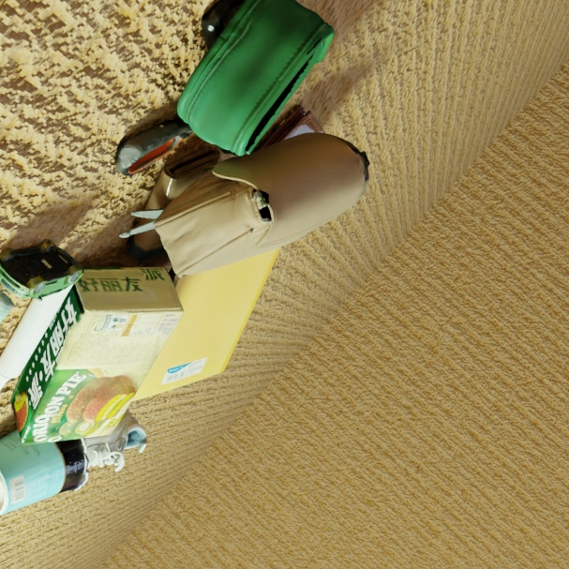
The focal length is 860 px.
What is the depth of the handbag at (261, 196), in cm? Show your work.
Edges: (152, 230), (367, 159)
Real span ≈ 21.3 cm
Apparent span = √((367 - 152)² + (230 - 159)²) = 226 px
Depth = focal length × real span / apparent span = 860 × 21.3 / 226 = 81.1 cm
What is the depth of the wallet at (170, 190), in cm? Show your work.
Edges: (212, 147), (140, 262)
Real span ≈ 14.0 cm
Apparent span = √((212 - 140)² + (262 - 147)²) = 136 px
Depth = focal length × real span / apparent span = 860 × 14.0 / 136 = 88.5 cm
